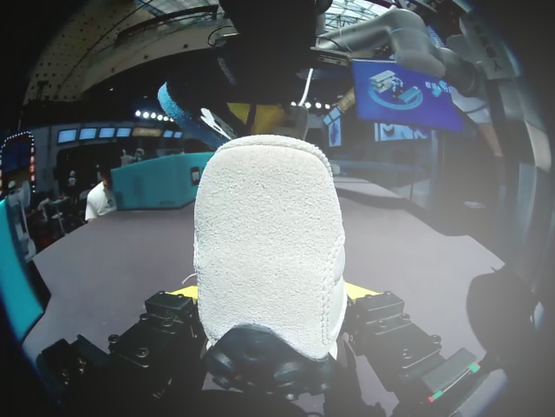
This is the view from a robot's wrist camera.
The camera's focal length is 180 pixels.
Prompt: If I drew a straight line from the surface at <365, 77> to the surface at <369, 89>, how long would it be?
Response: Close to 13.3 cm.

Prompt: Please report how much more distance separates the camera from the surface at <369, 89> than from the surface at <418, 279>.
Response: It's 104.9 cm farther away.

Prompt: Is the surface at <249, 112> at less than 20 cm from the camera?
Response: Yes

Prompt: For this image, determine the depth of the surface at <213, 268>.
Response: I'd say 6.2 cm.

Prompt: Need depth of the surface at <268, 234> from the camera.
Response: That's 6.2 cm.

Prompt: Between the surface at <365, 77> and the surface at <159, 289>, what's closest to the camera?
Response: It looks like the surface at <159, 289> is nearer.

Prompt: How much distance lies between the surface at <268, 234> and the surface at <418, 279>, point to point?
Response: Straight line: 19.1 cm.

